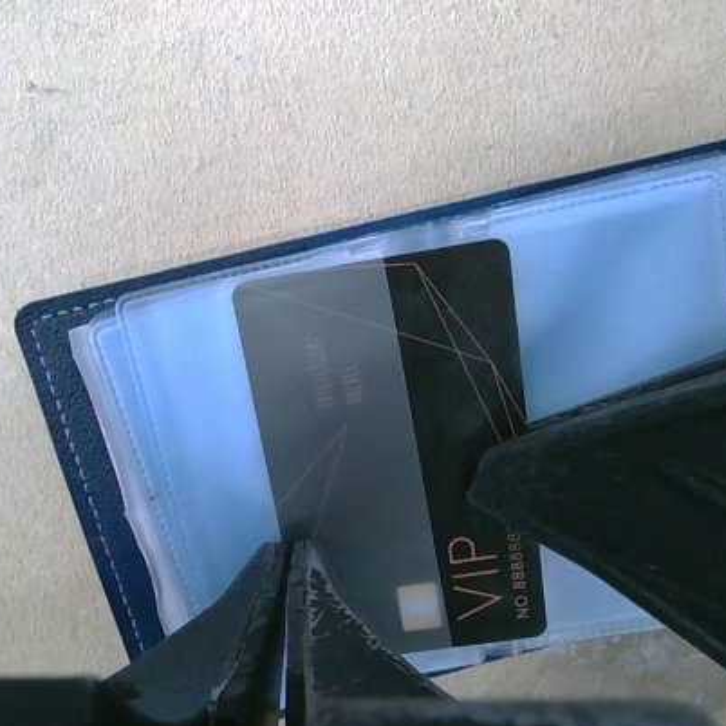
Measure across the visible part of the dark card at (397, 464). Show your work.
Actual span ≈ 8.5 cm
Endpoints: (369, 263), (424, 649)
Span in pixels = sqrt((424 - 369)^2 + (649 - 263)^2) = 390 px
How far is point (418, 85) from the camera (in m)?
0.14
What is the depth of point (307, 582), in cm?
11.5
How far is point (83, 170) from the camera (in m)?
0.14
